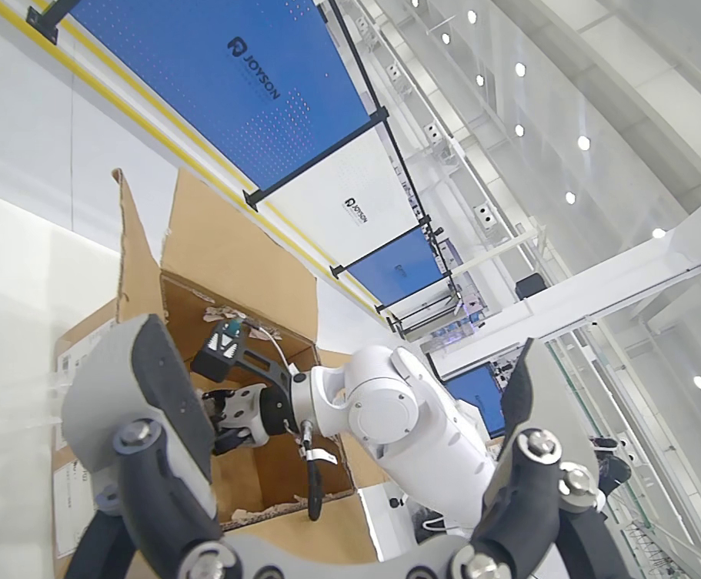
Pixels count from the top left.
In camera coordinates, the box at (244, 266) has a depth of 0.5 metres.
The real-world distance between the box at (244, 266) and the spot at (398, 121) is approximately 6.3 metres.
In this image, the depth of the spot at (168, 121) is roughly 2.2 metres.
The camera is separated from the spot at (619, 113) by 5.1 metres.
